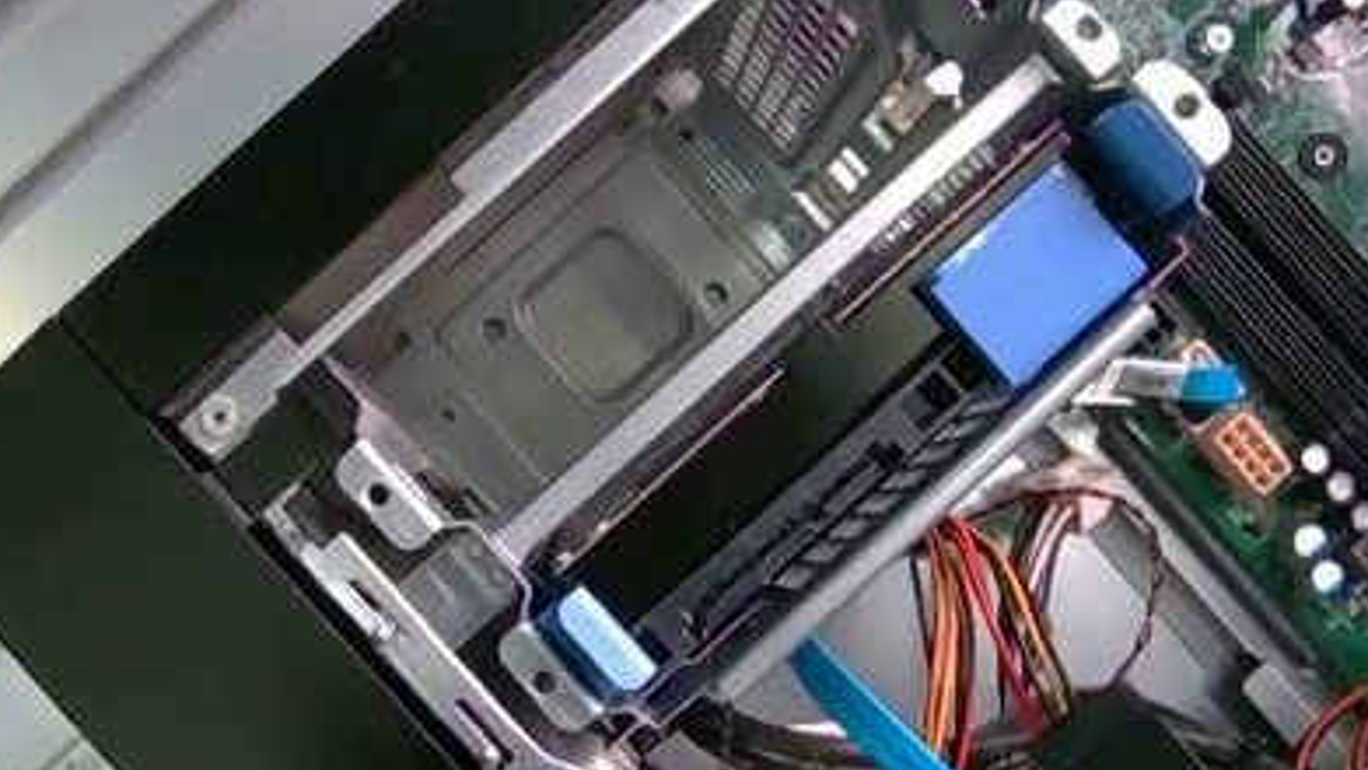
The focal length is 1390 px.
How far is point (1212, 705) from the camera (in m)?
0.349
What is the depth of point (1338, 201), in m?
0.338
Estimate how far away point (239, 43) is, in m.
0.361
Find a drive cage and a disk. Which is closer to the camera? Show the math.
Drive cage: pixel (593, 306), depth ≈ 35.5 cm
Disk: pixel (837, 484), depth ≈ 20.4 cm
Compare the depths: 20.4 < 35.5
Closer: disk
